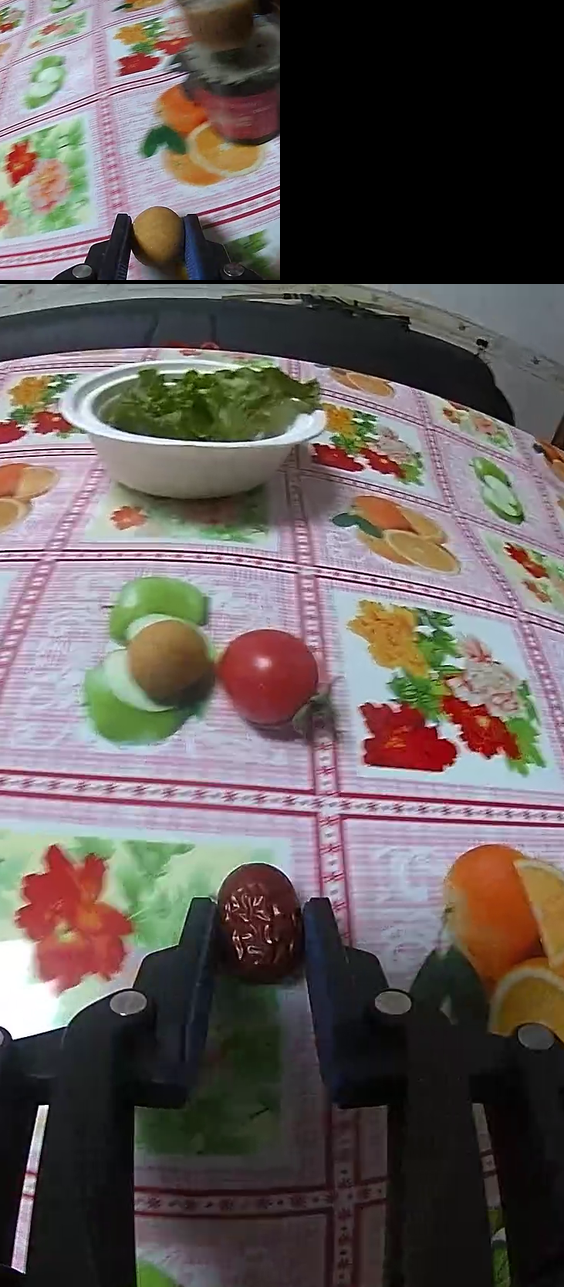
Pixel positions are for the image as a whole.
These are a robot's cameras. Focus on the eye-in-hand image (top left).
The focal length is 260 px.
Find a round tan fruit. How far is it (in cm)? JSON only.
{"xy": [158, 238], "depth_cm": 10.6}
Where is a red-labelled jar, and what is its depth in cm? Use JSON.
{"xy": [237, 101], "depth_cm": 12.1}
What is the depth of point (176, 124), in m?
0.173
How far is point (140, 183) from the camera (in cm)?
15.3
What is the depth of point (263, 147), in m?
0.146
